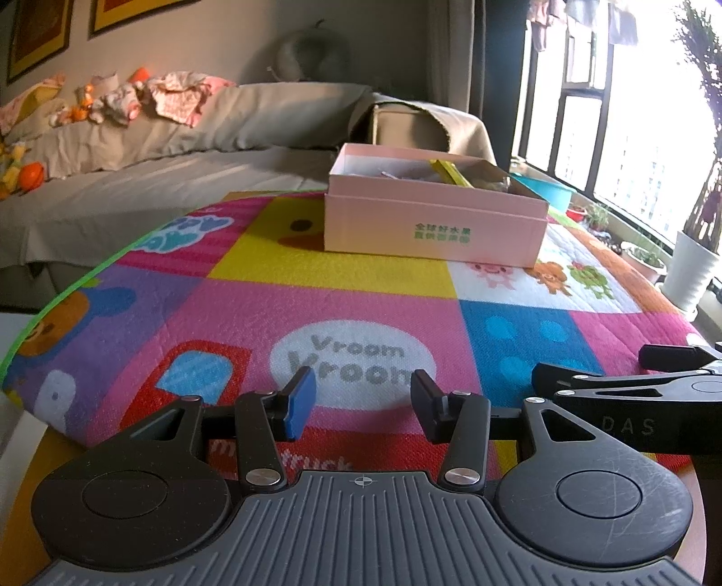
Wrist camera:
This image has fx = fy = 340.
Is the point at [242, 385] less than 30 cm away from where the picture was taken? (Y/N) Y
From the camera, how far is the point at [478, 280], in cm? About 26.4 cm
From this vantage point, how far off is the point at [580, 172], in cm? About 250.3 cm
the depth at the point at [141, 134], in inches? About 42.4 in
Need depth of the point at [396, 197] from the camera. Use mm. About 260 mm
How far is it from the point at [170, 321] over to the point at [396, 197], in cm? About 19.0 cm
